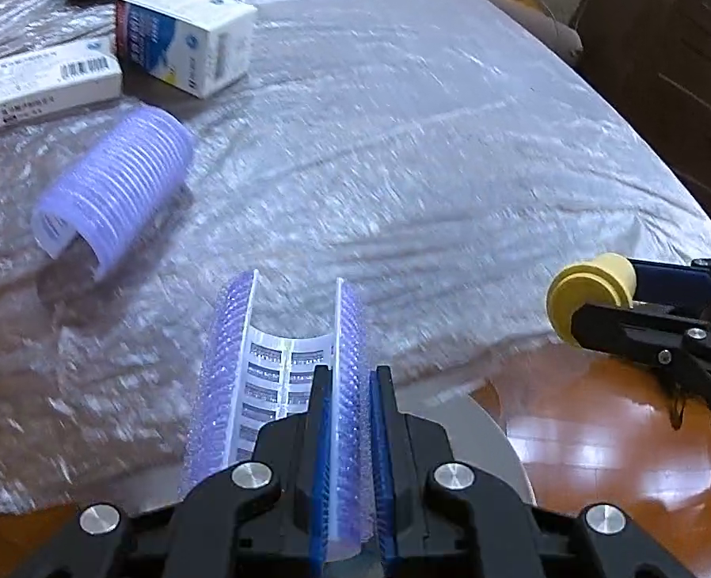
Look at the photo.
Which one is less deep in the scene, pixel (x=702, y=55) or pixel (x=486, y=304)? Pixel (x=486, y=304).
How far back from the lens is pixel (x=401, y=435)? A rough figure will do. 9 centimetres.
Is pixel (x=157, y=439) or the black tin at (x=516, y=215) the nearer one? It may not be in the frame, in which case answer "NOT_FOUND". NOT_FOUND
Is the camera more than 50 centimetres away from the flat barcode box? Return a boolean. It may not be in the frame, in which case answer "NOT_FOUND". False
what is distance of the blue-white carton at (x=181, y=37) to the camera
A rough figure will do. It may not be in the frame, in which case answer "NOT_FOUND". 22 centimetres.
